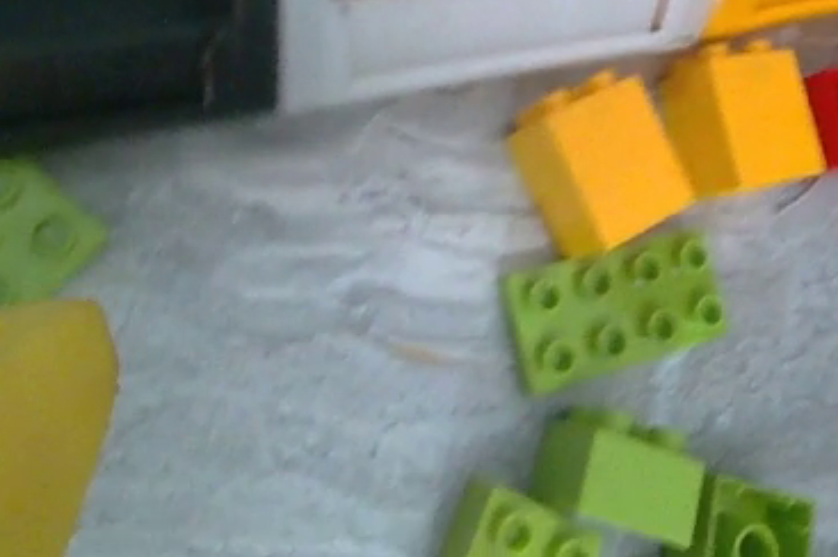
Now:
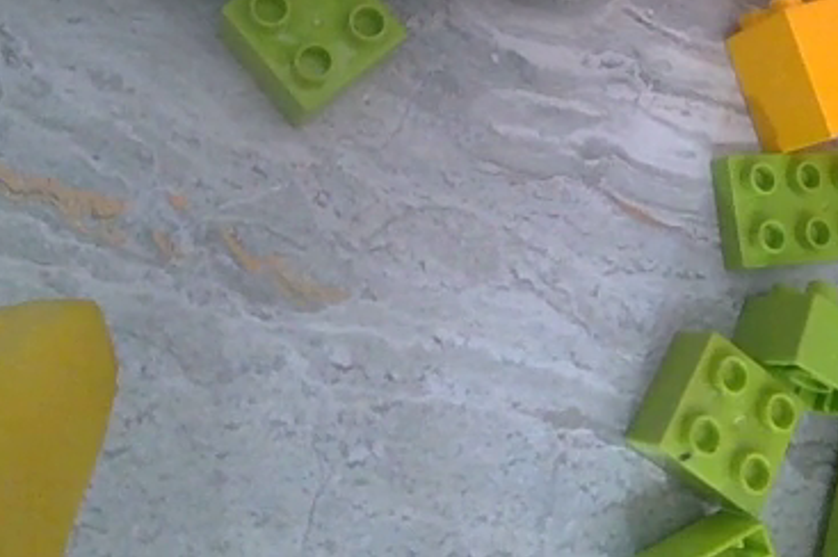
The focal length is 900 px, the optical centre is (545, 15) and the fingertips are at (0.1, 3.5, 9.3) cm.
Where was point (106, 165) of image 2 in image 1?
out of view
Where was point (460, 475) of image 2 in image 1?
out of view
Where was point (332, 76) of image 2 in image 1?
[15, 303]
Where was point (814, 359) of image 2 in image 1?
[597, 504]
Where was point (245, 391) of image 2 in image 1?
out of view
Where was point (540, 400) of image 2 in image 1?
out of view
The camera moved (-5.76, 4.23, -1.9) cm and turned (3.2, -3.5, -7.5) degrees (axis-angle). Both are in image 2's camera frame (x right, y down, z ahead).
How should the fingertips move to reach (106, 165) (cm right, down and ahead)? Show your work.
Same point in image 1: out of view, so can't triangulate
Estimated depth: about 20.2 cm
Right of the camera: about -10.0 cm
Down from the camera: about 3.4 cm
From the fingertips = (right, down, depth) - fingertips = (-10.0, 3.4, 20.2) - (0.1, 3.5, 9.3) = (-10.1, -0.1, 10.9) cm
If I closed now, would that point be between the fingertips? no
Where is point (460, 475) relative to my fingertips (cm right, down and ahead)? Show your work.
Same point in image 1: out of view, so can't triangulate
Estimated depth: about 21.0 cm
Right of the camera: about -2.0 cm
Down from the camera: about 10.9 cm
From the fingertips = (right, down, depth) - fingertips = (-2.0, 10.9, 21.0) - (0.1, 3.5, 9.3) = (-2.1, 7.4, 11.7) cm
If I closed now, would that point be between the fingertips? no
